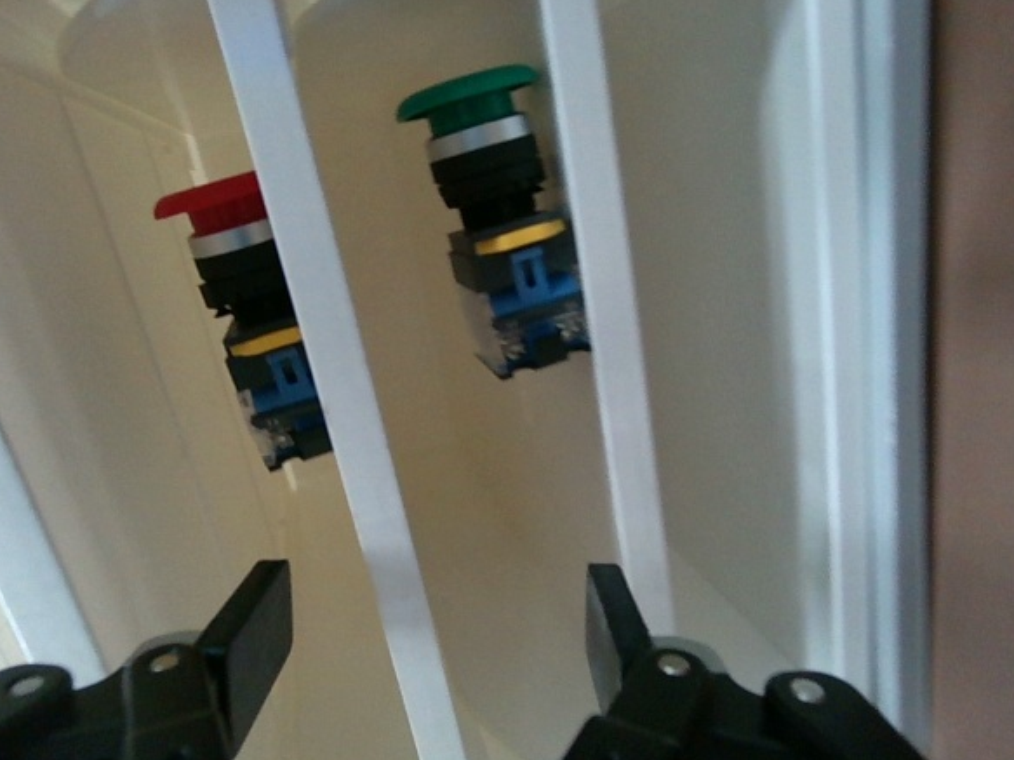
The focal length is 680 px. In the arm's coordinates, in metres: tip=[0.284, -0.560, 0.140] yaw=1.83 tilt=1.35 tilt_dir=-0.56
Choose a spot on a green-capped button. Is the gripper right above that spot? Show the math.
Green-capped button: pixel (470, 100)
Spot straight below the gripper: (436, 613)
Error right in the image: about -0.085 m, ignoring height (the point only appears right of the landing spot because of the viewpoint)
Error up in the image: about 0.086 m
Image right, in the arm's axes = (cos(yaw), sin(yaw)) = (cos(1.83), sin(1.83)) = (-0.256, 0.967)
Image up, in the arm's axes = (-sin(yaw), cos(yaw)) = (-0.967, -0.256)
Move = error right * image right + error up * image up = -0.085 * (-0.256, 0.967) + 0.086 * (-0.967, -0.256) = (-0.061, -0.104) m
Goal = tip + move = (0.284, -0.560) + (-0.061, -0.104) = (0.223, -0.664) m
Length of the move = sqrt((-0.061)^2 + (-0.104)^2) = 0.121 m
Lined up (within 0.02 m)? 0.121 >= 0.02, so no
